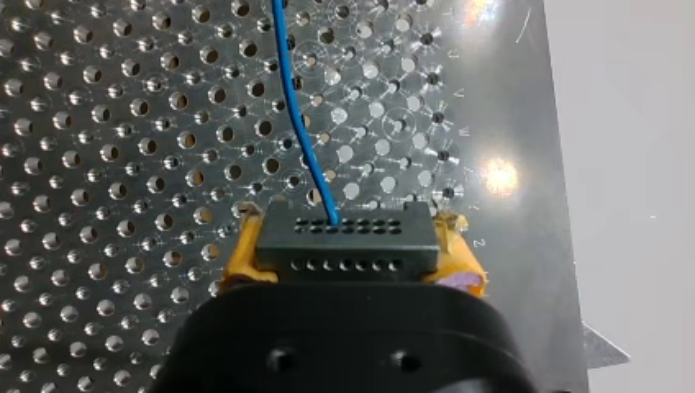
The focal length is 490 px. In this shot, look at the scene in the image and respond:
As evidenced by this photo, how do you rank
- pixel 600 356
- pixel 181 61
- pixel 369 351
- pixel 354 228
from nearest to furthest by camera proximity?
pixel 369 351
pixel 354 228
pixel 181 61
pixel 600 356

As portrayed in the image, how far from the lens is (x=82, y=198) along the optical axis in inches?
10.89

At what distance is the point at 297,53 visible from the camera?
0.265 metres

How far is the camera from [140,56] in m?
0.267

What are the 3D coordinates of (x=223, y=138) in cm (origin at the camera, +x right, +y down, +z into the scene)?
(-6.9, -4.0, 27.2)

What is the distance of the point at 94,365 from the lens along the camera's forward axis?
0.279 meters

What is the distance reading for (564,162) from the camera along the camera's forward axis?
0.946 feet

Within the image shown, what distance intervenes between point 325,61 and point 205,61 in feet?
0.213

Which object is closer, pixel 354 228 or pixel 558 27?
pixel 354 228

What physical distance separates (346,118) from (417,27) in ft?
0.203

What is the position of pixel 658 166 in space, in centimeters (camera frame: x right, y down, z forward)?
(18.1, -2.6, 29.1)

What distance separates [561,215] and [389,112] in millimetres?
114

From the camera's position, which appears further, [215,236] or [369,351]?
[215,236]

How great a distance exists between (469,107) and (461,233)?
2.77 inches

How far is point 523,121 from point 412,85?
0.216ft

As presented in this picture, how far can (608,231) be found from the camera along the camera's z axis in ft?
0.966

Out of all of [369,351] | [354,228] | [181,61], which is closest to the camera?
[369,351]

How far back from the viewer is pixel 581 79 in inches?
11.16

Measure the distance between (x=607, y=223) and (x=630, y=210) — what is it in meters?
0.016

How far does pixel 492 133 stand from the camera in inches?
10.84

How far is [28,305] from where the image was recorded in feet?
0.913

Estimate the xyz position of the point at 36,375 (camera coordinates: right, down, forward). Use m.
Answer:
(-0.176, 0.093, 0.277)
